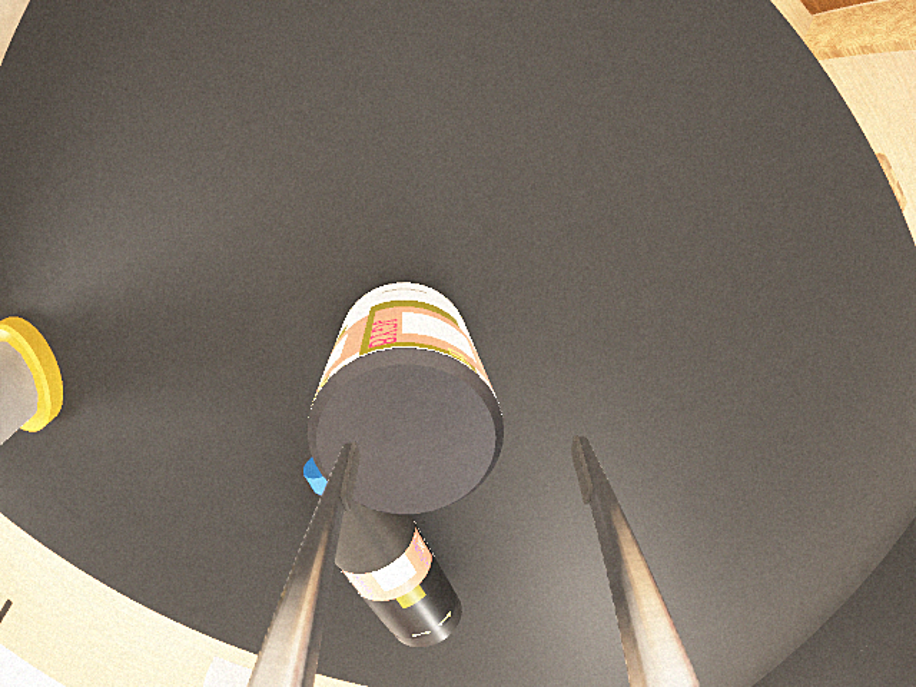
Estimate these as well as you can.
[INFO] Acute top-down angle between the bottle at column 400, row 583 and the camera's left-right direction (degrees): 72 deg
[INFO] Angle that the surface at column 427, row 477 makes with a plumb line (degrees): 90 deg
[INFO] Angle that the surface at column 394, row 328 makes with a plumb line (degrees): 0 deg
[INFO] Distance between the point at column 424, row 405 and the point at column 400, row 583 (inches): 6.6 inches
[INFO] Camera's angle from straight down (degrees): 22 deg
